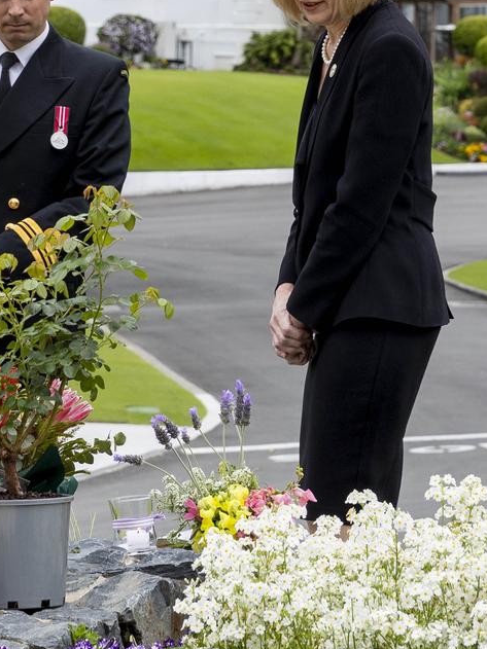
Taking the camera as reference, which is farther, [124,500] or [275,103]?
[275,103]

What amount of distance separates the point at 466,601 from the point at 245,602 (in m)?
0.52

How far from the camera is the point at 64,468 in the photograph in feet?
16.6

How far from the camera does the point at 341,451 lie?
187 inches

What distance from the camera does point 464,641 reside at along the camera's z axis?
146 inches

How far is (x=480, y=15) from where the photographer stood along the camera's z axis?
5291 cm

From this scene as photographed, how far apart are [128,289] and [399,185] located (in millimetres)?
16792

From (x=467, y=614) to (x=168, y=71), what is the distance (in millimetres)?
45284

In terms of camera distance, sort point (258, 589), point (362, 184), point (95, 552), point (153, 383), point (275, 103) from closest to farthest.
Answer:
point (258, 589), point (362, 184), point (95, 552), point (153, 383), point (275, 103)

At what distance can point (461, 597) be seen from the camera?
3928 millimetres

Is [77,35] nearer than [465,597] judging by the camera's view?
No

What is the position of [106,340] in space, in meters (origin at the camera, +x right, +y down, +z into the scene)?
(-0.38, 0.05, 4.73)

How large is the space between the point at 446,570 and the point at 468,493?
1.11ft

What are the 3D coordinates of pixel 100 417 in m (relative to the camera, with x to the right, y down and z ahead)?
(-1.13, 0.73, 13.29)

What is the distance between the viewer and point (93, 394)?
483 cm

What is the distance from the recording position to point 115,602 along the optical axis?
4753 mm

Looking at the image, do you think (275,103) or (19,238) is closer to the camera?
(19,238)

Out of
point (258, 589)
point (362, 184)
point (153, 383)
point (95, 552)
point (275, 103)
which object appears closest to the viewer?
point (258, 589)

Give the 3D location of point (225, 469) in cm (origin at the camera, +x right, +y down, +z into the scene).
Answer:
(-6, 47, 549)

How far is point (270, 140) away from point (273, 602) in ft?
119

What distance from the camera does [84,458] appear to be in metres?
5.12

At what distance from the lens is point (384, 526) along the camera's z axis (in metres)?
4.14

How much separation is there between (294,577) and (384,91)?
144 cm
